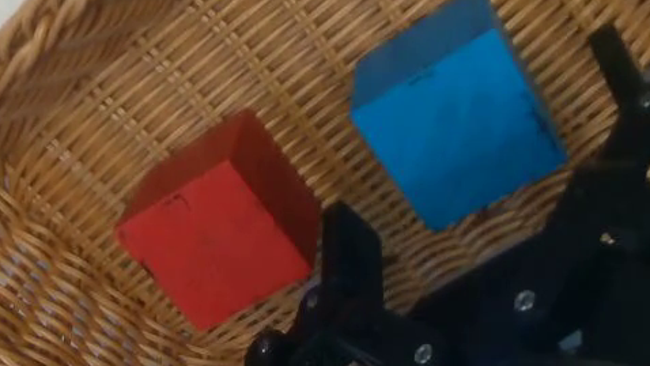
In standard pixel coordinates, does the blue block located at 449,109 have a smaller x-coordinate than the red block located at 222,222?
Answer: no
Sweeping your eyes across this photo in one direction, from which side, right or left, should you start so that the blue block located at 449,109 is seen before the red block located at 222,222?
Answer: right
